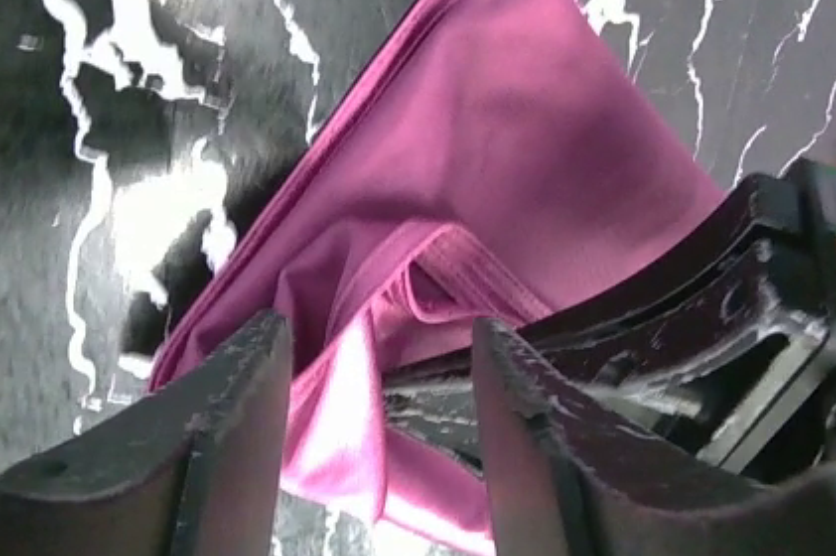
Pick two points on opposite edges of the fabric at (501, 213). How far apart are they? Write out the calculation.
Physical size: about 14.1 cm
Opposite edges: (295, 493), (615, 60)
Apparent size = sqrt((615 - 295)^2 + (493 - 60)^2) = 538 px
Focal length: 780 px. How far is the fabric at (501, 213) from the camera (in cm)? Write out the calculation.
Distance = focal length * physical size / apparent size = 780 * 14.1 / 538 = 20.4 cm
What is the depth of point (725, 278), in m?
0.160
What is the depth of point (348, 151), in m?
0.193
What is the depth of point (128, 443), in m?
0.082
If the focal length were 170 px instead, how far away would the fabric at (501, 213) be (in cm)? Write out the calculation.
Distance = focal length * physical size / apparent size = 170 * 14.1 / 538 = 4.5 cm
